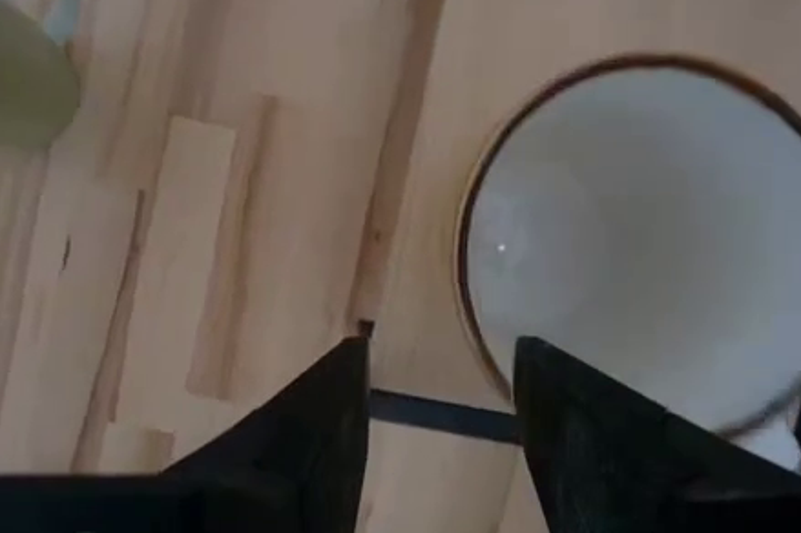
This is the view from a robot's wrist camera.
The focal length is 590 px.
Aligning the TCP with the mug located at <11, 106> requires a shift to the left.
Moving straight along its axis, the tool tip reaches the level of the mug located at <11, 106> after 0.216 m.
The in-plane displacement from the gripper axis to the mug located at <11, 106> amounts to 0.211 m to the left and 0.030 m up.
